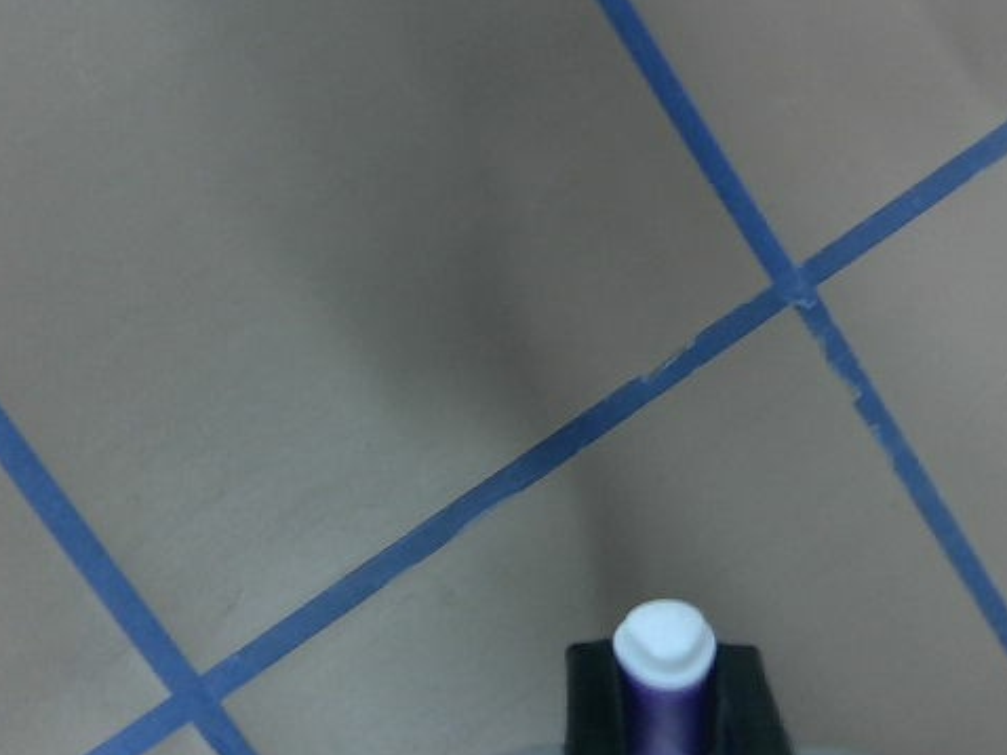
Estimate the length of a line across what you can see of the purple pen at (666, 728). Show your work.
Real size: about 1.1 cm
Endpoints: (628, 728), (711, 728)
Size in the image = 711 - 628 = 83 px
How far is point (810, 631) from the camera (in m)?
0.35
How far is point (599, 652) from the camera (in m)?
0.15
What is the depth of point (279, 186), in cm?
31.7
